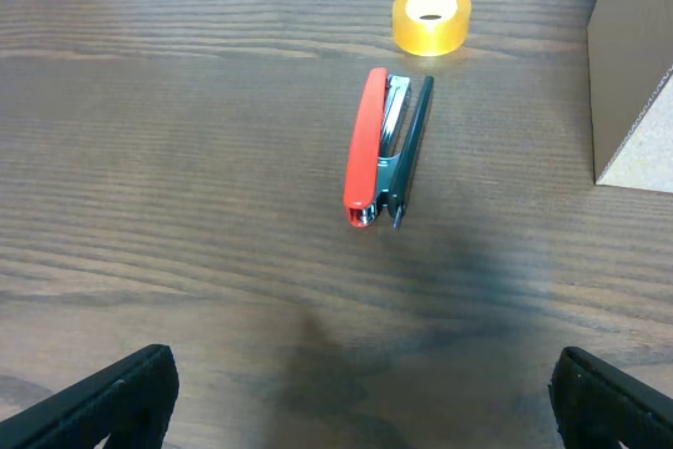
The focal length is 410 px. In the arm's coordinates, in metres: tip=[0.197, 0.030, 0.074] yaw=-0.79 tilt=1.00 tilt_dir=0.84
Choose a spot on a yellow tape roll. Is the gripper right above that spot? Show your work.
Yellow tape roll: pixel (430, 20)
Where the gripper would land: (376, 412)
Offset right in the image ≈ 0.039 m
Offset up in the image ≈ 0.224 m
Image right, in the arm's axes = (cos(yaw), sin(yaw)) = (cos(-0.79), sin(-0.79)) = (0.704, -0.710)
Image up, in the arm's axes = (-sin(yaw), cos(yaw)) = (0.710, 0.704)
Move = offset right * image right + offset up * image up = 0.039 * (0.704, -0.710) + 0.224 * (0.710, 0.704) = (0.186, 0.130) m
New position = tip + move = (0.197, 0.030) + (0.186, 0.130) = (0.383, 0.160) m
Length of the move = sqrt(0.186^2 + 0.130^2) = 0.227 m
Lined up (within 0.02 m)? 0.227 >= 0.02, so no
